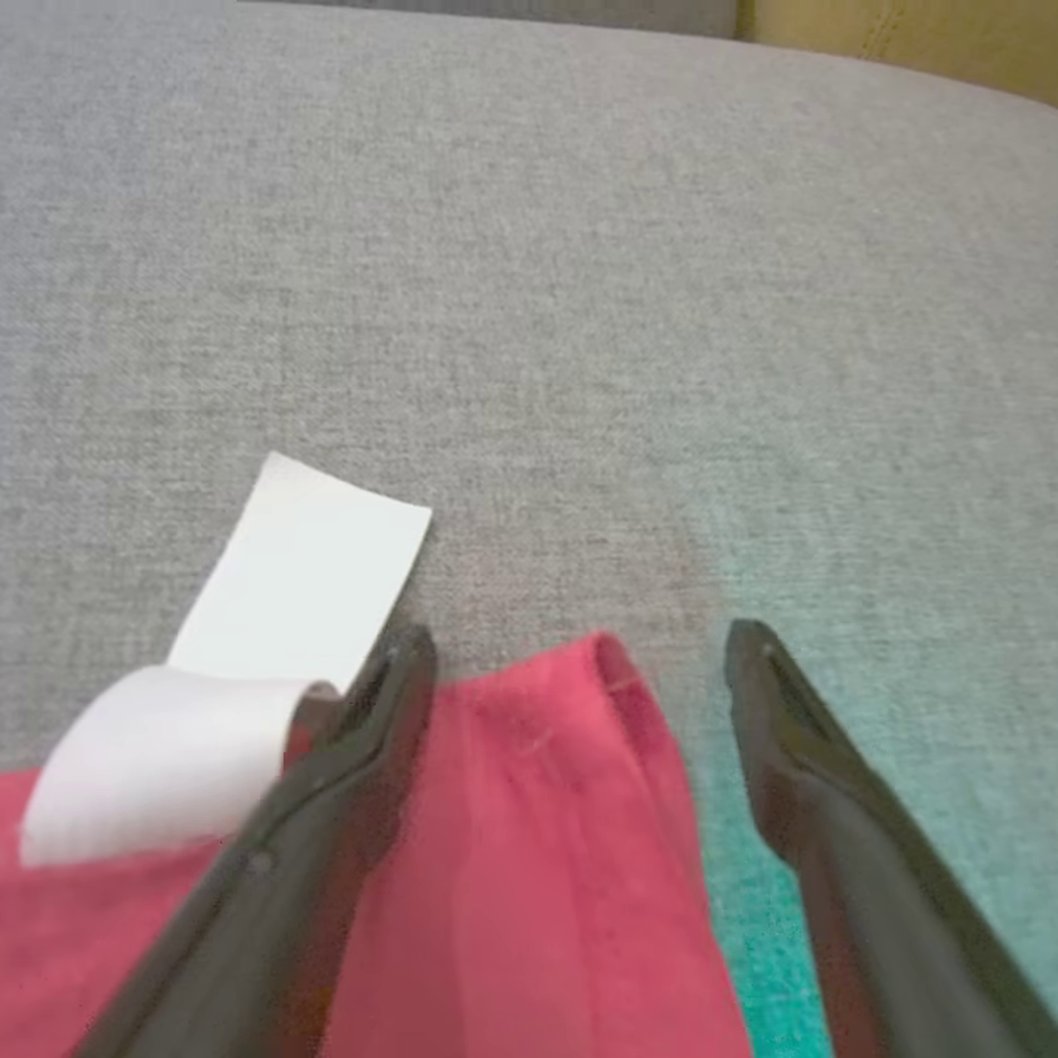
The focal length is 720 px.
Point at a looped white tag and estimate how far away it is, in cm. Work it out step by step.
Location: (272, 616)
Opposite edges: (98, 857), (368, 491)
Span in the image = √((368 - 98)² + (857 - 491)²) = 455 px
Actual span ≈ 5.9 cm
Distance = focal length · actual span / span in the image = 720 · 5.9 / 455 = 9.3 cm
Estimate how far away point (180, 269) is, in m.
0.124
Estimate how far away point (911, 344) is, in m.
0.145
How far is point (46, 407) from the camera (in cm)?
10.9
